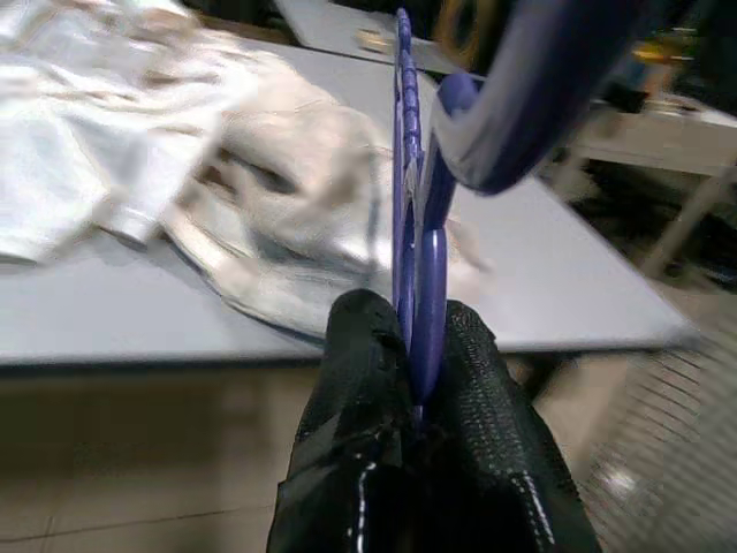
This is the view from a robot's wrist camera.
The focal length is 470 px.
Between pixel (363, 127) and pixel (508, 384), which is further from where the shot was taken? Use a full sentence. Between pixel (508, 384) and pixel (363, 127), the one lying at greater depth is pixel (363, 127).
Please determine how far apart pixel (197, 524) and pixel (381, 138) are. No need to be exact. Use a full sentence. The actual distance between pixel (197, 524) and pixel (381, 138) is close to 778 millimeters.
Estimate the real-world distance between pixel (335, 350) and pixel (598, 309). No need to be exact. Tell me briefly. Straight-line distance, pixel (335, 350) to pixel (598, 309): 353 millimeters.
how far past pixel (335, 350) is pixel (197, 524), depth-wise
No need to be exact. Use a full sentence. Subtracting the depth of pixel (335, 350) from that of pixel (197, 524) gives 730 millimeters.
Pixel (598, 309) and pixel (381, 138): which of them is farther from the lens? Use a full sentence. In terms of distance to the camera, between pixel (598, 309) and pixel (381, 138) the larger belongs to pixel (598, 309).
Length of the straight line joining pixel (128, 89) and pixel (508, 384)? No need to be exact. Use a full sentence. The estimated distance from pixel (508, 384) to pixel (128, 89) is 388 millimeters.
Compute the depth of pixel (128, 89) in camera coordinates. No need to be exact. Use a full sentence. The camera is separated from pixel (128, 89) by 354 millimeters.
